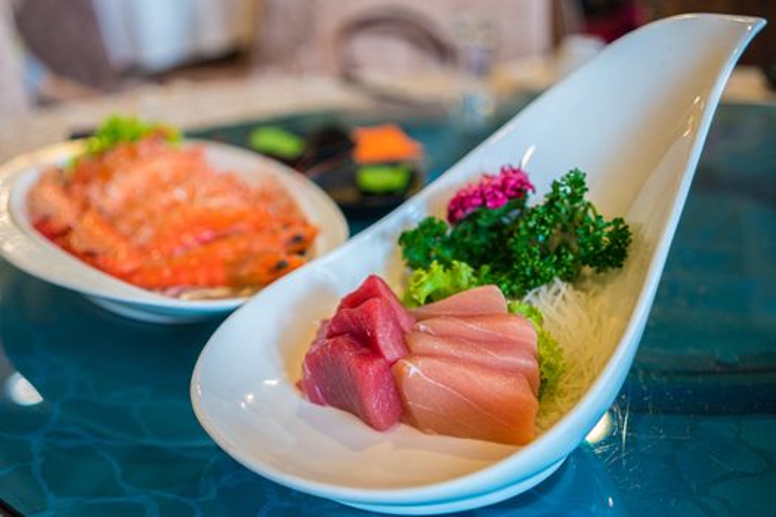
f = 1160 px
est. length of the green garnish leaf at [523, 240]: 4.1 inches
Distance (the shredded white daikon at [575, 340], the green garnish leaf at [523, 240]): 2.2 inches
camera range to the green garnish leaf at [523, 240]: 20.9 inches
